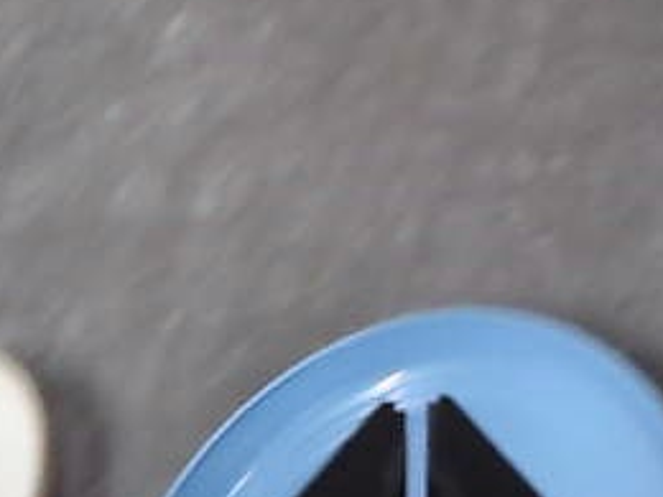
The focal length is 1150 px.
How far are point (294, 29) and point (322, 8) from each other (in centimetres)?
1.9

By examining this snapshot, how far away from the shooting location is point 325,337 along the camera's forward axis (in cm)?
45.3

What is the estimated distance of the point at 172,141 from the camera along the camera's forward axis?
60.5 cm

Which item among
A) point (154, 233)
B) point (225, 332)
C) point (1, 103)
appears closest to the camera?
point (225, 332)

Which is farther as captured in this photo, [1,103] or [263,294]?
[1,103]

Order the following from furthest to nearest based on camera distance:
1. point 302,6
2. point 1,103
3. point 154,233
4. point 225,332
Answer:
point 1,103 > point 302,6 > point 154,233 > point 225,332

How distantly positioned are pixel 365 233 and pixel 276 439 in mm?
107

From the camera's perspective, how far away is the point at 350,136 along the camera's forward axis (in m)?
0.529

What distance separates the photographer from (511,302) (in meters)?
0.417

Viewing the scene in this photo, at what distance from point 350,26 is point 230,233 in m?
0.136

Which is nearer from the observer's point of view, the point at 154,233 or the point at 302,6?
the point at 154,233

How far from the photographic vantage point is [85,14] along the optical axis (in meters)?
0.765

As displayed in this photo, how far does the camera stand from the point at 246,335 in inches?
18.80

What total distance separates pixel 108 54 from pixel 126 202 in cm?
15.7

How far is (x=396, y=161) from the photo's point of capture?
1.642 feet

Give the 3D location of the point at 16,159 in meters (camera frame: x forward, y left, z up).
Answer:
(0.678, 0.181, 0.052)

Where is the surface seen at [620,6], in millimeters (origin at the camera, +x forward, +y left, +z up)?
(490, -126, 106)

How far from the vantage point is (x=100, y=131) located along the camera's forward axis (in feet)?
2.138

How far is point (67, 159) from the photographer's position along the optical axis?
0.648 metres

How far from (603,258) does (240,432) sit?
14.2 centimetres

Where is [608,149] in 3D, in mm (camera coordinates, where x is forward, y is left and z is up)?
(439, -107, 39)

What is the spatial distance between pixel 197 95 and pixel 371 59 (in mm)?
111
